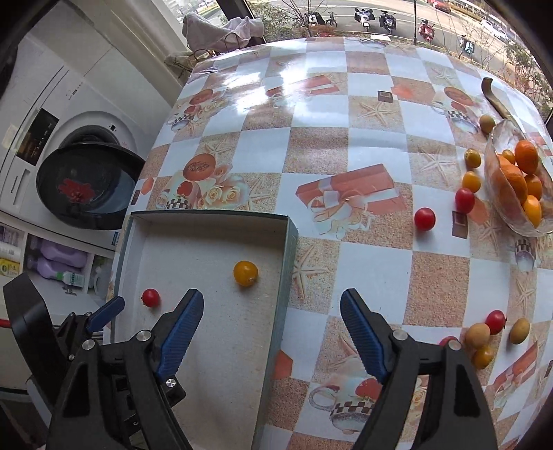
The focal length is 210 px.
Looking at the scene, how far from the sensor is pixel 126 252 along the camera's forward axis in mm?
226

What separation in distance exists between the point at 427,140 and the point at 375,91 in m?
0.10

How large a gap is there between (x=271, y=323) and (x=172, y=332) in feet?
0.37

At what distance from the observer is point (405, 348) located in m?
0.06

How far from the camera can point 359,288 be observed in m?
0.16

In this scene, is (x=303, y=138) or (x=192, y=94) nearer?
(x=303, y=138)

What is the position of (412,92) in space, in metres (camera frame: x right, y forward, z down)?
(0.186, 0.185, -0.190)

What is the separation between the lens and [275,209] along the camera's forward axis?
0.20 metres

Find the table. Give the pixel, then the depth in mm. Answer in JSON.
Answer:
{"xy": [346, 145], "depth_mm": 198}

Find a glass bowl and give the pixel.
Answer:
(498, 204)

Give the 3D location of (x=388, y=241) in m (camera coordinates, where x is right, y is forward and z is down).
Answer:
(0.100, 0.163, 0.004)

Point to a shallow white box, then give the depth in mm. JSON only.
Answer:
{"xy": [290, 228], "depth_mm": 164}

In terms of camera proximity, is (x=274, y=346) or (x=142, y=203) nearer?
(x=274, y=346)

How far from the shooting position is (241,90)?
278mm

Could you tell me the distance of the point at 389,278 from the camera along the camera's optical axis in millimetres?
155

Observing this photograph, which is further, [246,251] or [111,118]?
[111,118]

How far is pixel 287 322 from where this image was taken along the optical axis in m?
0.17

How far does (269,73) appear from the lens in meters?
0.27

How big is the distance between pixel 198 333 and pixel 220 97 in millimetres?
345

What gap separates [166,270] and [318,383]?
0.658ft
